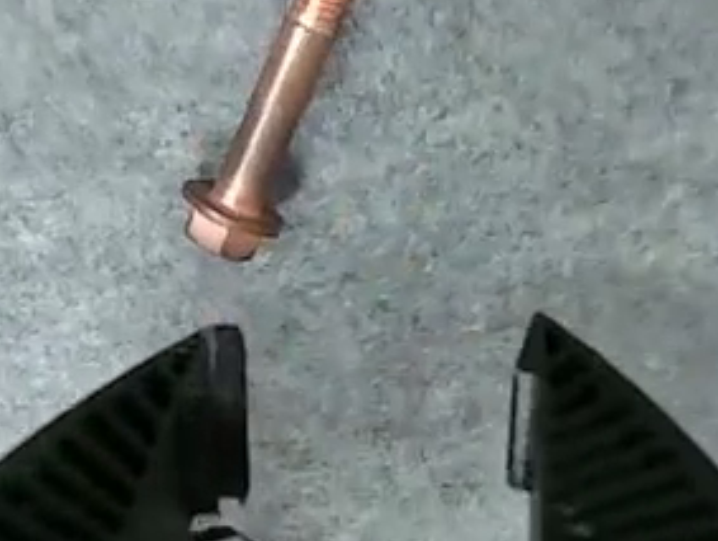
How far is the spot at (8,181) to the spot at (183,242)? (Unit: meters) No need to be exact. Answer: Best guess: 0.04 m.
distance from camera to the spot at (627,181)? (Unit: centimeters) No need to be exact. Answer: About 22 cm.
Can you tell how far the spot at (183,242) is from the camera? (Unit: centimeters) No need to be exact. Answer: Around 22 cm.
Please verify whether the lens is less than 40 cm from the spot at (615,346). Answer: Yep
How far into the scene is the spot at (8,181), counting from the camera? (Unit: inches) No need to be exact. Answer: 9 in, roughly.
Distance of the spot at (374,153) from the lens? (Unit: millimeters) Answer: Somewhere near 218 mm.
